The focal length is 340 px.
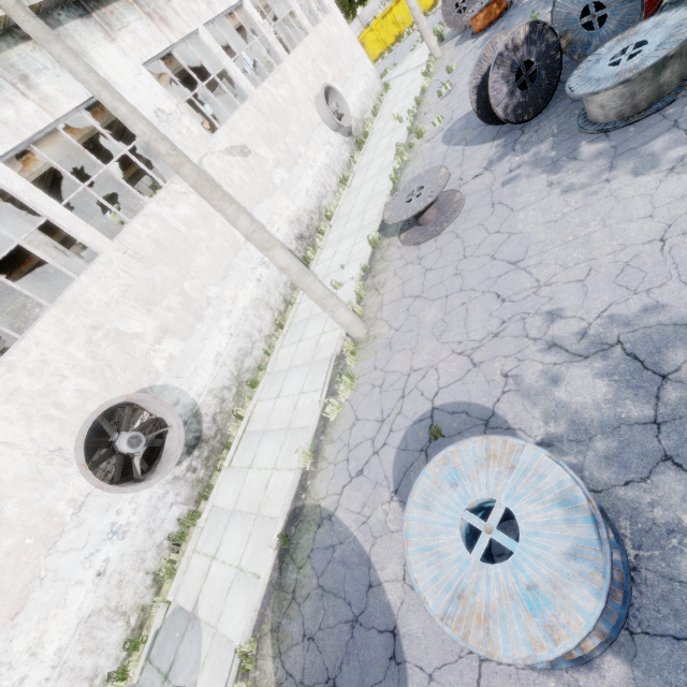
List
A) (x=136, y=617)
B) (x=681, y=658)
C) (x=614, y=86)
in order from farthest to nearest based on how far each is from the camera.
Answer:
(x=136, y=617)
(x=614, y=86)
(x=681, y=658)

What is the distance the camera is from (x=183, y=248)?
1047 cm

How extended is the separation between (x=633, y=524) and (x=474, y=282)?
4.78 m

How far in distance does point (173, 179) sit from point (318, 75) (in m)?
12.3

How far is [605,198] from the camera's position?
6184 millimetres

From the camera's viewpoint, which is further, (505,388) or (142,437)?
(142,437)

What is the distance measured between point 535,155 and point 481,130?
11.3 ft

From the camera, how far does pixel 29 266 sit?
19750 mm

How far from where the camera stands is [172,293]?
32.6 ft

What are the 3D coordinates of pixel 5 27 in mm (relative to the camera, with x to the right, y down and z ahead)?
(-8177, -7657, 8320)

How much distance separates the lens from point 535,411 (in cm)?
487

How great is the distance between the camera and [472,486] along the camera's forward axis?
3.97 metres

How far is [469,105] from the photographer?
41.6ft

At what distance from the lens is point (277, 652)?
5355mm

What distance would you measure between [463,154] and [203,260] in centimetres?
886

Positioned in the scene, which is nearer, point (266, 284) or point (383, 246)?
point (383, 246)

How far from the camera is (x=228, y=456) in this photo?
945cm

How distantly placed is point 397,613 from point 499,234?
7180mm

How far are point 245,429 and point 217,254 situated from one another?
5732mm

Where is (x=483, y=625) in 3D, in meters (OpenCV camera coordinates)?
(1.30, 2.61, 3.19)

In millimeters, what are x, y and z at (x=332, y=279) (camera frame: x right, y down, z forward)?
(-357, -2022, 10875)

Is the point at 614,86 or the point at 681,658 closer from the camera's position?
the point at 681,658

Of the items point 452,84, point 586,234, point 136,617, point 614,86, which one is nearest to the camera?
point 586,234
